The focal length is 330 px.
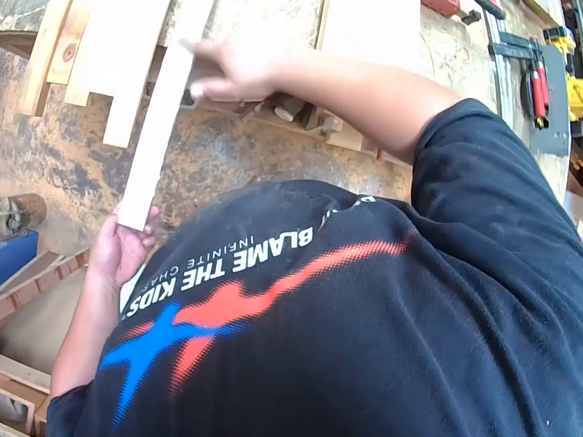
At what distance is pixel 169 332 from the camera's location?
0.757 ft

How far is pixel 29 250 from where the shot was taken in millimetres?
1110

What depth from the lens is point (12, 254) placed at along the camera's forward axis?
966mm

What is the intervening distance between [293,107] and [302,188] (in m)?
0.780

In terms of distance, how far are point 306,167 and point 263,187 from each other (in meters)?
1.078

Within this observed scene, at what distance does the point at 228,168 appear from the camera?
137.0 centimetres

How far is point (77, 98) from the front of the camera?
399 millimetres

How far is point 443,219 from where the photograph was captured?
0.822 feet

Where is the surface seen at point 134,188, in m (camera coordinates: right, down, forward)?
(-0.233, -0.045, 0.448)

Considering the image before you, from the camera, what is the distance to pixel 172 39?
0.417 m

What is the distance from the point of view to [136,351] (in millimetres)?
222

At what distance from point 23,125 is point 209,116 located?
91.6 centimetres

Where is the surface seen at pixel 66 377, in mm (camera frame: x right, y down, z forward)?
(-286, 226, 327)

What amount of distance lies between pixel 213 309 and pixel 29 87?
461 mm

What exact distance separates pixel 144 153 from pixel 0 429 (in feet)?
2.379

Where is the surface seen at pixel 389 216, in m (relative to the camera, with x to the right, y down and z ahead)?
(0.080, -0.001, 0.257)

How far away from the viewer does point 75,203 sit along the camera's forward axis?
1232 millimetres

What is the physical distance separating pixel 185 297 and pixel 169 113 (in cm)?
29.7

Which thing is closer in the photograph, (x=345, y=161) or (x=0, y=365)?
(x=0, y=365)
